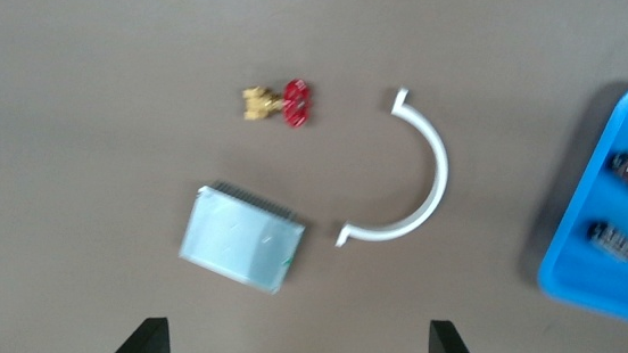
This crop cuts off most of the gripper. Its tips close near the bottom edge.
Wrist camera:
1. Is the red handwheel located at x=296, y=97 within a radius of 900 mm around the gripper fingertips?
yes
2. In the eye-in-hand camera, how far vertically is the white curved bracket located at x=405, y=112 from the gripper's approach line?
105 mm up in the wrist view.
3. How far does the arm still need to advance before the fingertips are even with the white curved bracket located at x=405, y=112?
331 mm or so.
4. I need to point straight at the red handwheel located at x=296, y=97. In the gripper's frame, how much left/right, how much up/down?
It's 23 mm left and 120 mm up.
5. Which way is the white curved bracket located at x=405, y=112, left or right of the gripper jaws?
Right for the white curved bracket located at x=405, y=112.
